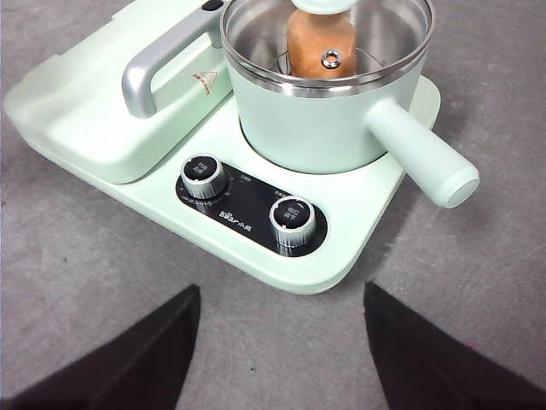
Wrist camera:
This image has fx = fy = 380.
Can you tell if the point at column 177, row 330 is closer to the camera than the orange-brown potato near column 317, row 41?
yes

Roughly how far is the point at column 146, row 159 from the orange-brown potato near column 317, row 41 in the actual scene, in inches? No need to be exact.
7 inches

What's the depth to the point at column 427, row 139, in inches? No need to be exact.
10 inches

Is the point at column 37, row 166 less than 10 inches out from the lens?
no

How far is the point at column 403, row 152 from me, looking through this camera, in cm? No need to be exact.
25 centimetres

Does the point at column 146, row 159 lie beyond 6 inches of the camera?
yes

